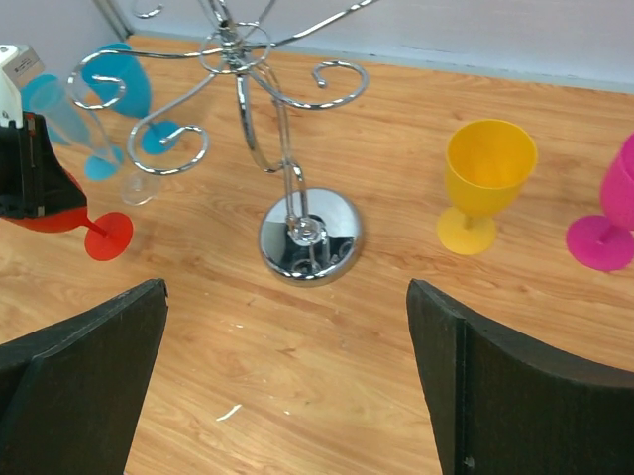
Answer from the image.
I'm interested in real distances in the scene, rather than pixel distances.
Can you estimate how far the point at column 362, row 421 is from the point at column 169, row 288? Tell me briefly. Looks like 0.315 metres.
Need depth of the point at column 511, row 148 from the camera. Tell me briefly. 0.440 metres, roughly.
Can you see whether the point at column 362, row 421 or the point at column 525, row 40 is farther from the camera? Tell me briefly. The point at column 525, row 40 is further.
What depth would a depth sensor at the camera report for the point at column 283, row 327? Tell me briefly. About 0.543 metres from the camera.
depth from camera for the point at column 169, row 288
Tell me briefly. Depth: 0.597 metres.
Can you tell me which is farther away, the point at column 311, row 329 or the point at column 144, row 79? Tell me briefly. It's the point at column 144, row 79.
